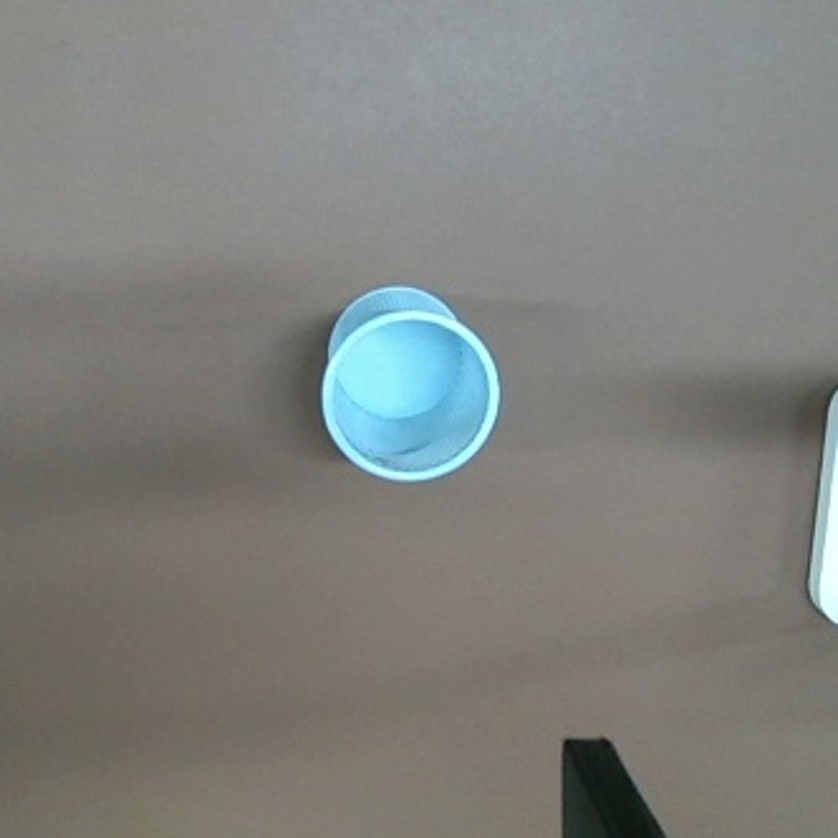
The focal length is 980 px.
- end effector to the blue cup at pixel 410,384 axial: 16.7 in.
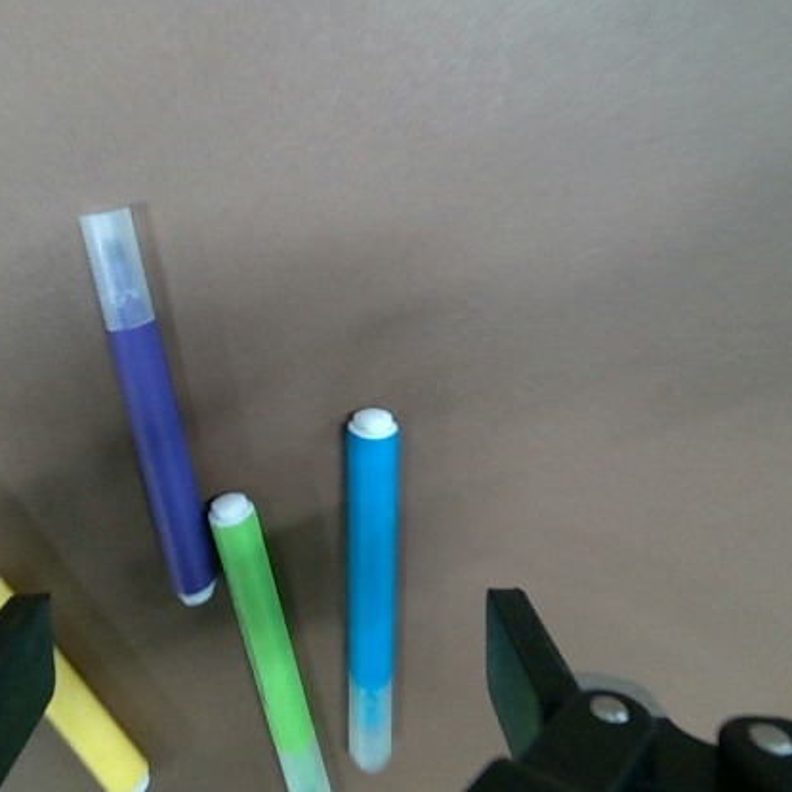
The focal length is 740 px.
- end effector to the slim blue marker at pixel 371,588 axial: 2.9 in.
